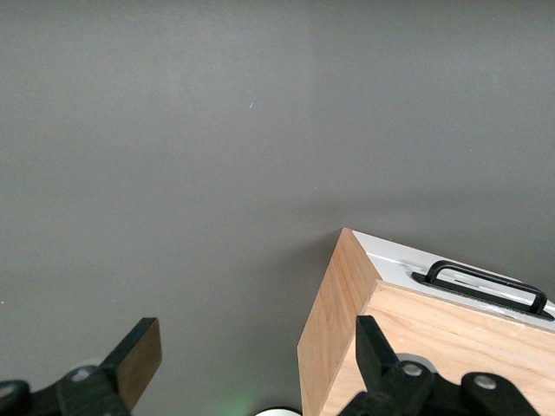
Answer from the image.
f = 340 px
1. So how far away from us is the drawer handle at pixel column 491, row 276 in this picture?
43.2 centimeters, roughly.
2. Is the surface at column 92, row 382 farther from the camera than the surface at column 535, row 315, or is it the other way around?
It would be the surface at column 535, row 315.
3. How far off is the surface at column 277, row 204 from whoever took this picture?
The camera is 57.5 centimeters from the surface at column 277, row 204.
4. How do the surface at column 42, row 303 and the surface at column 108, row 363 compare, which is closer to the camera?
The surface at column 108, row 363 is the nearer one.
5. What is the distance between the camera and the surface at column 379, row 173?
Maybe 56.1 centimeters.
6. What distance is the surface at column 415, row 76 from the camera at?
52.1 centimeters or so.
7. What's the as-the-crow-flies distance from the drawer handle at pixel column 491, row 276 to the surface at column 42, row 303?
Around 74.8 centimeters.
